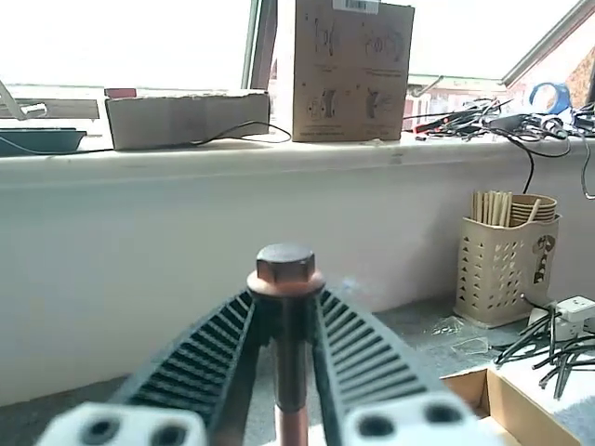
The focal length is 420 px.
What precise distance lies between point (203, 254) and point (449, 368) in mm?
341

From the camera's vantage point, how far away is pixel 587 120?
2.608 feet

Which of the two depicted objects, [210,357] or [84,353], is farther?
[84,353]

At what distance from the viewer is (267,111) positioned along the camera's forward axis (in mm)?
527

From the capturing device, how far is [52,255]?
0.445m

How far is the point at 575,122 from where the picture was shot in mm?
792

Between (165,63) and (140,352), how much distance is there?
0.592 m

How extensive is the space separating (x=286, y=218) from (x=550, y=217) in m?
0.400

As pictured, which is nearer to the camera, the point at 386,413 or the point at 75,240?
the point at 386,413

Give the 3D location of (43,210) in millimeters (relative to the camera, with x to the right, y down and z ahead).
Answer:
(-261, -13, 431)

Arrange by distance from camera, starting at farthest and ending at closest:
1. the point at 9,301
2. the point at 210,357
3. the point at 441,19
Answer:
the point at 441,19
the point at 9,301
the point at 210,357

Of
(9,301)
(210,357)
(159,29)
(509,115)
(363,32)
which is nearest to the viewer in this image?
(210,357)

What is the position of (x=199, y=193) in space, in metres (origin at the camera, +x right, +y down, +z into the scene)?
(-0.117, -0.035, 0.500)

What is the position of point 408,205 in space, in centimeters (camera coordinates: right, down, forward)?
(17.2, -2.6, 64.9)

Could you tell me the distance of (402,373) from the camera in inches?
3.27

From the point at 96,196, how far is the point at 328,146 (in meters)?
0.295

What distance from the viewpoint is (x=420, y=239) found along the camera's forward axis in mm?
677

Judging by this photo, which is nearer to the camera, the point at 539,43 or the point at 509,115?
the point at 509,115

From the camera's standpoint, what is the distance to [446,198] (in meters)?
0.680

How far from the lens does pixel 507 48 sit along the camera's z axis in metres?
1.417

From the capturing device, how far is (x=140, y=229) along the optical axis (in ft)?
1.573

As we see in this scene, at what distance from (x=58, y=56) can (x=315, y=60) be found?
53.6 centimetres

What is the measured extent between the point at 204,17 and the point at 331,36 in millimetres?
378
